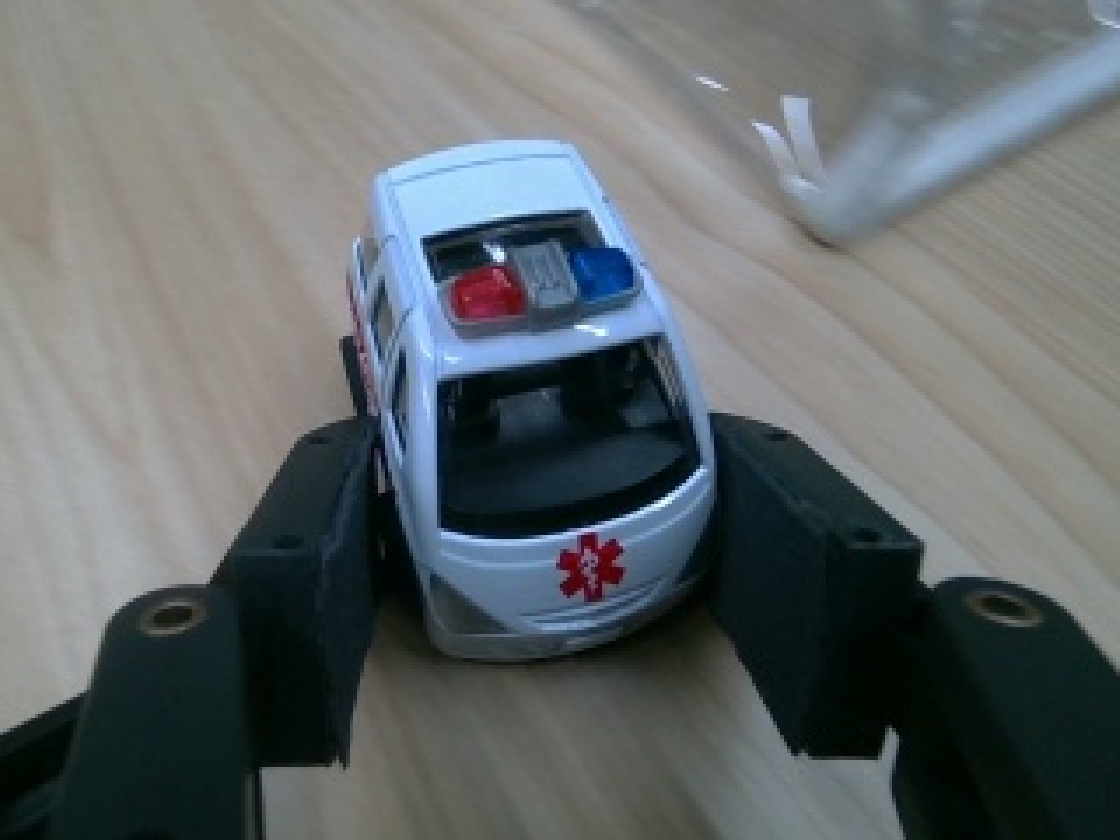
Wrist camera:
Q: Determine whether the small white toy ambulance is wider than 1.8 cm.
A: yes
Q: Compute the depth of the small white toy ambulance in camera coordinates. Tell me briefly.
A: Close to 8.3 cm.
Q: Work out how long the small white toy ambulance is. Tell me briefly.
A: I'd guess 6.1 cm.
